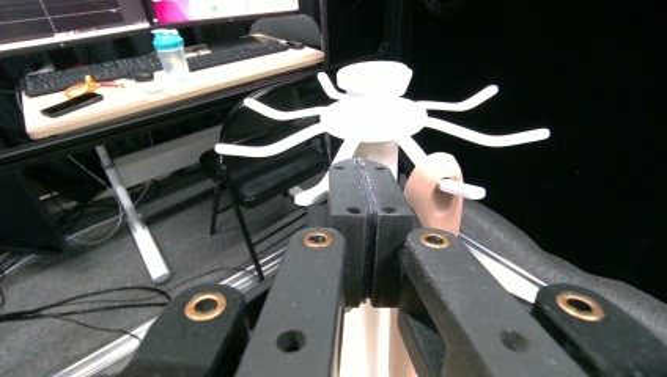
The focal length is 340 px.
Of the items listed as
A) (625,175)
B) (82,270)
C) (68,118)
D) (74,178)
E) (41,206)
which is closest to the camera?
(68,118)

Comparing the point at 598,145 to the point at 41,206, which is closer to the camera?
the point at 598,145

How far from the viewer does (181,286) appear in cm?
140.6

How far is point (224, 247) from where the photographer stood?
1.582 m

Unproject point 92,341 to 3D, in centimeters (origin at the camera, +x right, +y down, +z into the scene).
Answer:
(-86.5, 54.9, 121.4)

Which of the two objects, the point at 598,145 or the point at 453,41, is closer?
the point at 598,145

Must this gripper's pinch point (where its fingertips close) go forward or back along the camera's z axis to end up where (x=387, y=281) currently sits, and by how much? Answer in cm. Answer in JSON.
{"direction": "back", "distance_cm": 2.2}

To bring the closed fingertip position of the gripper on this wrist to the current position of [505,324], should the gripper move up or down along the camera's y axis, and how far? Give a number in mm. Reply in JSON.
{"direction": "down", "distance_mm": 20}

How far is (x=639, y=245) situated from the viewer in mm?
1107

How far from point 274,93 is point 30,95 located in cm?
80.4

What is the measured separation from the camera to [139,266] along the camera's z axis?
149.6cm

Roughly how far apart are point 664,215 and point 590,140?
298 millimetres

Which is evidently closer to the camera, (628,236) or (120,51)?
(628,236)

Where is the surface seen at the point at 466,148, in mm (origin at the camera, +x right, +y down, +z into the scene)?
(573, -174, 1467)

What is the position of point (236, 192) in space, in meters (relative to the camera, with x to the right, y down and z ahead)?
(-0.337, 0.012, 1.194)

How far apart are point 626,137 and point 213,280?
1.533m

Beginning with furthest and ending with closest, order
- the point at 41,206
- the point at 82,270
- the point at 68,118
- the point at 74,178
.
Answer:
the point at 74,178
the point at 82,270
the point at 41,206
the point at 68,118

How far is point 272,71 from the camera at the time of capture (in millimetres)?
1256

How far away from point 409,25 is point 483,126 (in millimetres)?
491

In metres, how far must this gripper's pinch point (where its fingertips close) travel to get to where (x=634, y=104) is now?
1.206

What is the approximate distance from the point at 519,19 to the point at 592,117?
37.9 cm

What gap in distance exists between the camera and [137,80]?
46.44 inches

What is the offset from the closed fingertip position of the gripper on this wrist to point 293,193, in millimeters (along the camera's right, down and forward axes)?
(-226, 26, 1744)

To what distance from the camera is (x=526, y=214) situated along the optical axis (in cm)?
138.3

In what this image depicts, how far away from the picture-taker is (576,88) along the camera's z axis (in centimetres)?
104.1

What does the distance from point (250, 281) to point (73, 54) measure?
3.637ft

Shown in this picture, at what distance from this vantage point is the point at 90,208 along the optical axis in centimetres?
184.4
